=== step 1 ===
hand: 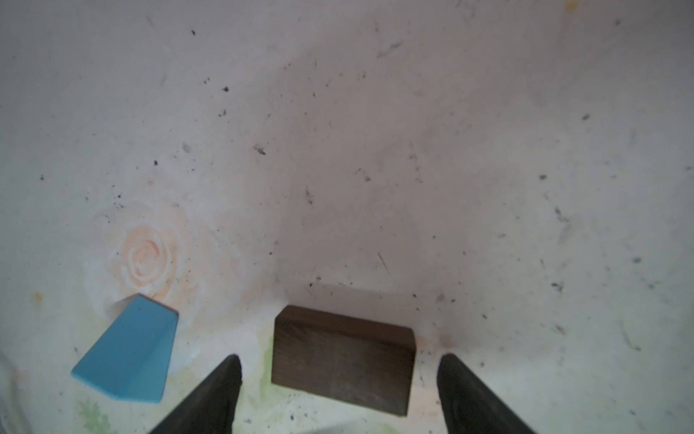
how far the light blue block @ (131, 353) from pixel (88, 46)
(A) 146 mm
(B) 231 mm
(A) 146 mm

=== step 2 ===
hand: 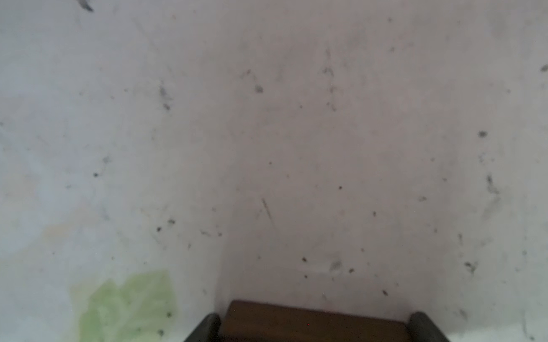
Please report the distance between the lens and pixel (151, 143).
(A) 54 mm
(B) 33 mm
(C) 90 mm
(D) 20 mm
(C) 90 mm

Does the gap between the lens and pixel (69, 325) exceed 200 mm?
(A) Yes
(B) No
(B) No

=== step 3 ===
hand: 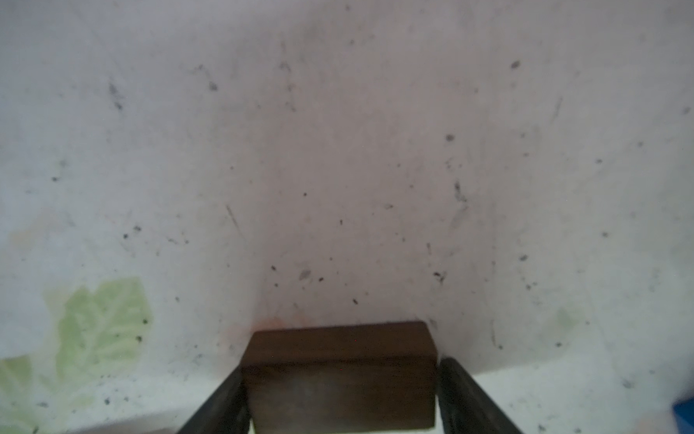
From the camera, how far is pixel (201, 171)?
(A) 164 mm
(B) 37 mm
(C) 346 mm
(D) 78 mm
(D) 78 mm

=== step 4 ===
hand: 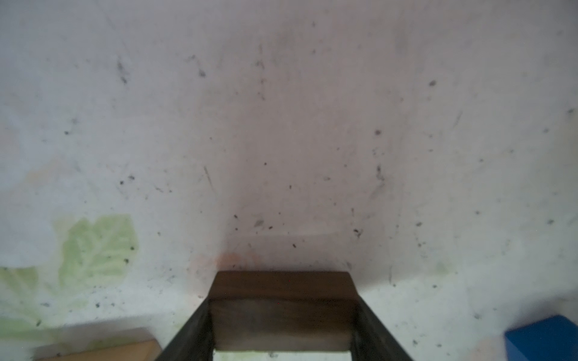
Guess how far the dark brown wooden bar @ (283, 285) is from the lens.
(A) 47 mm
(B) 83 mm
(B) 83 mm

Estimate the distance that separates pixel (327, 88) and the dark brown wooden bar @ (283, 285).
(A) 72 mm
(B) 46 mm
(A) 72 mm

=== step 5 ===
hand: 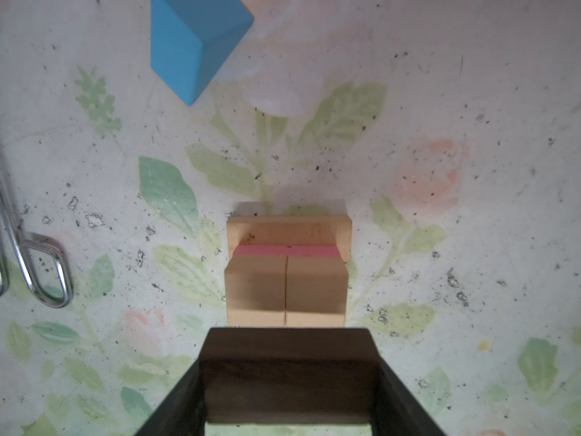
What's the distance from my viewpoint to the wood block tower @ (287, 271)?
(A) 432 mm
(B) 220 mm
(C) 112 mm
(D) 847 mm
(C) 112 mm

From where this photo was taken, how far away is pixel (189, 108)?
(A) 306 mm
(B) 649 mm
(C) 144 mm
(C) 144 mm

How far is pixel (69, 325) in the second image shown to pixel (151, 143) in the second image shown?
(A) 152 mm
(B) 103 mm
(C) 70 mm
(C) 70 mm

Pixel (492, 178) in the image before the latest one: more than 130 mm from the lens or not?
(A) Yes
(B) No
(B) No

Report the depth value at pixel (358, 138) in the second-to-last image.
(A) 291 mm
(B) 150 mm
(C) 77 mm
(C) 77 mm

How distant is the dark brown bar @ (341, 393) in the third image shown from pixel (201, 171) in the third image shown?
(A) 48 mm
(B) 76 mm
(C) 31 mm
(B) 76 mm

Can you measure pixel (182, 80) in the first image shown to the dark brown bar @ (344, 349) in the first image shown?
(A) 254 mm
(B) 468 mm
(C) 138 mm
(C) 138 mm

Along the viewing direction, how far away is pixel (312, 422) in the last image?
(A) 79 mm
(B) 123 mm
(A) 79 mm

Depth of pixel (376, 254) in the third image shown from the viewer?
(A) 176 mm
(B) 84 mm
(B) 84 mm

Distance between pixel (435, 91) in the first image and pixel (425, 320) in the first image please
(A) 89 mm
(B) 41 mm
(A) 89 mm

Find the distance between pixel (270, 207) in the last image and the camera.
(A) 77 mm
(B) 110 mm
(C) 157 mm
(C) 157 mm

